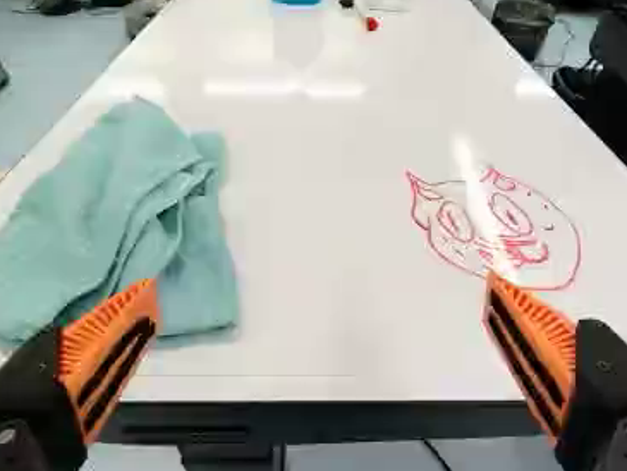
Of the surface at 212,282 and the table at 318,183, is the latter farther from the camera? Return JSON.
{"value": true}
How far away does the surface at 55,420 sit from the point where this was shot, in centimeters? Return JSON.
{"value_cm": 11.9}
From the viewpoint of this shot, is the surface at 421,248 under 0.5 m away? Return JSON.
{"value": true}
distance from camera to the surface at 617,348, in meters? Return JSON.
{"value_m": 0.124}
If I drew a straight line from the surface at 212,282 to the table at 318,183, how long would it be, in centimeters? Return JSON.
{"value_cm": 13.2}
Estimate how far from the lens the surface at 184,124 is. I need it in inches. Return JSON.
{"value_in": 16.2}
